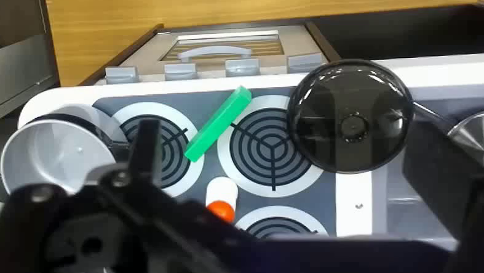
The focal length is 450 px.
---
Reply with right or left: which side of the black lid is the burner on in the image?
Left.
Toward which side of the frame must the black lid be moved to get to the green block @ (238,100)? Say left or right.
Left.
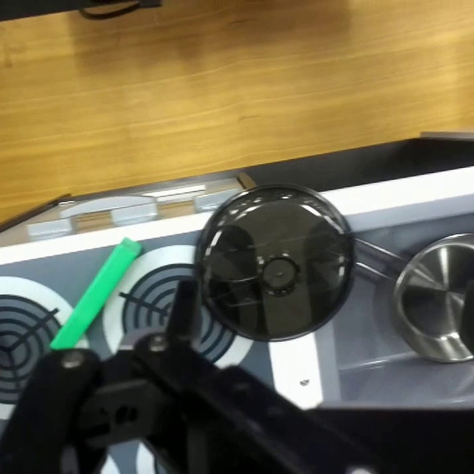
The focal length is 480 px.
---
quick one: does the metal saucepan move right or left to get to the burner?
Left.
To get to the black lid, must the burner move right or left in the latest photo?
Right.
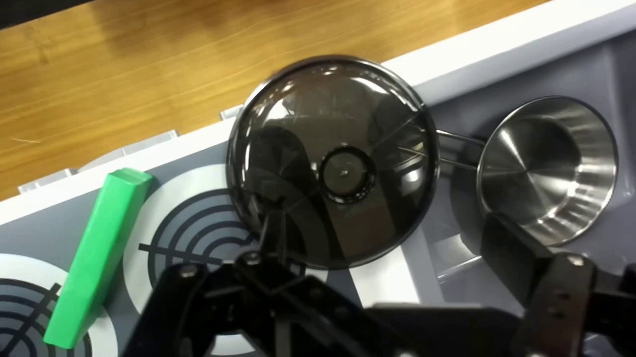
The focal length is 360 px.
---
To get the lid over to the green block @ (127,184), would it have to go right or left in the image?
Left.
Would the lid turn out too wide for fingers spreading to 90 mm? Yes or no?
Yes.
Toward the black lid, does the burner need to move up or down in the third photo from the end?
Up.
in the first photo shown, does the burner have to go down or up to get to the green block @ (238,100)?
Up.
